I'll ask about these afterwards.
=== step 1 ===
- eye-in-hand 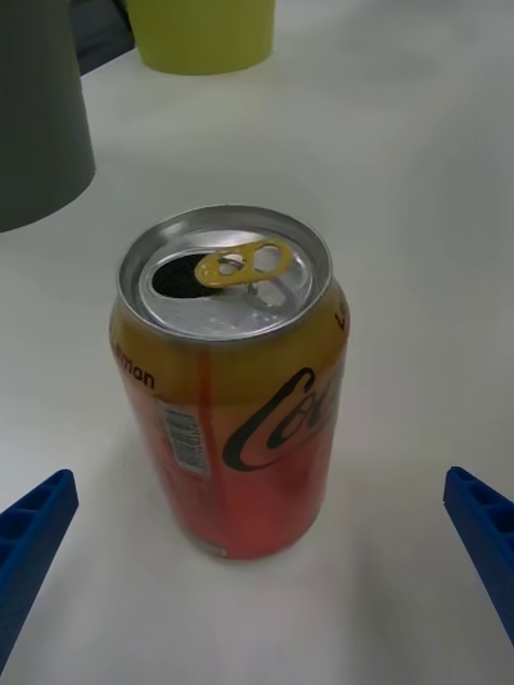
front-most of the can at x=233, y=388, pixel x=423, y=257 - the can at x=233, y=388
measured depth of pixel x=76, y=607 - 192 mm
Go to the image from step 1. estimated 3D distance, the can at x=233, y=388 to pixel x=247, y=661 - 119 mm
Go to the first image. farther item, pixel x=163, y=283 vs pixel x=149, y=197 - pixel x=149, y=197
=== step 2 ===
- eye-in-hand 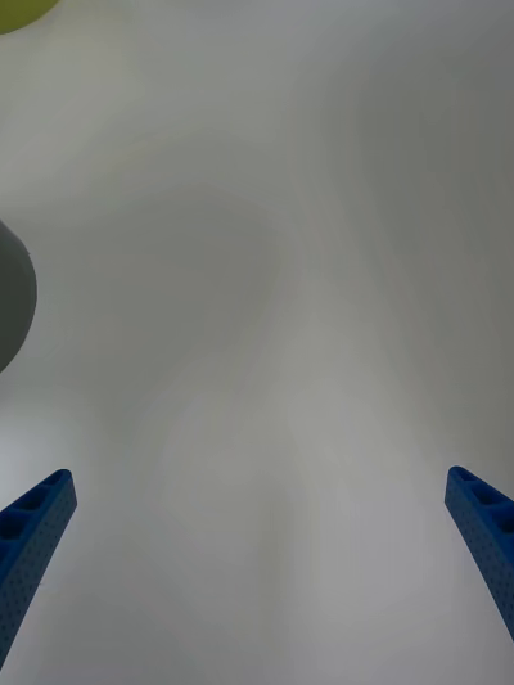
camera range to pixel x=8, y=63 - 453 mm
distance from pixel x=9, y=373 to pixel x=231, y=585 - 224 mm
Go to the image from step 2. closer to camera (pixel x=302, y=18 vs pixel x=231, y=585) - pixel x=231, y=585
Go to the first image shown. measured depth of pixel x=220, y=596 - 193 mm
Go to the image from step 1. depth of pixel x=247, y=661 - 178 mm
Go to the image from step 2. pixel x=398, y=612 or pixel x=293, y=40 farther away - pixel x=293, y=40
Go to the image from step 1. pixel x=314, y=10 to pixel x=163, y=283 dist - 755 mm
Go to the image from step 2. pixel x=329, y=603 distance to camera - 324 mm
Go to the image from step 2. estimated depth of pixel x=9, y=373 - 382 mm
